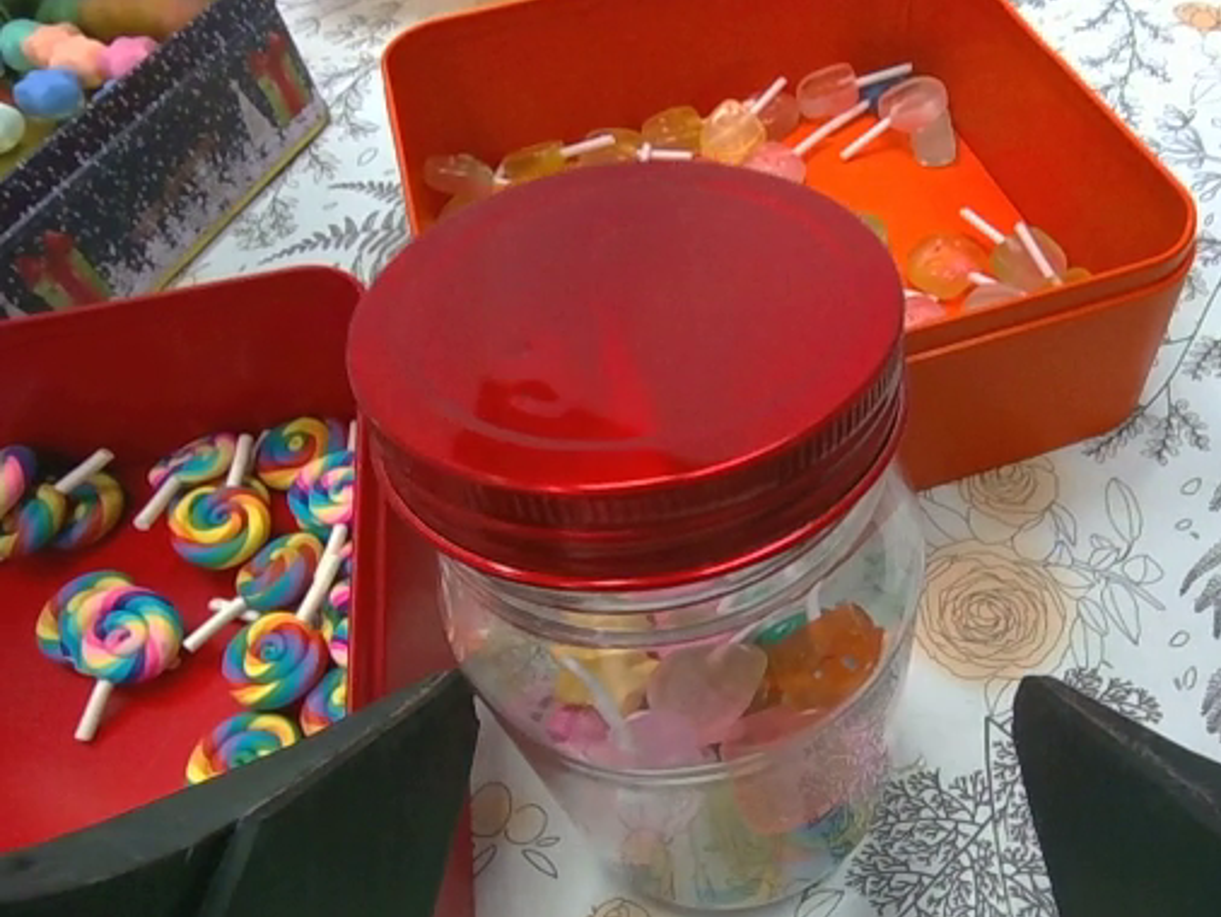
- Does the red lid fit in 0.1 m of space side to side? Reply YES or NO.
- YES
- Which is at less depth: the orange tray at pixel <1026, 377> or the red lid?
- The red lid
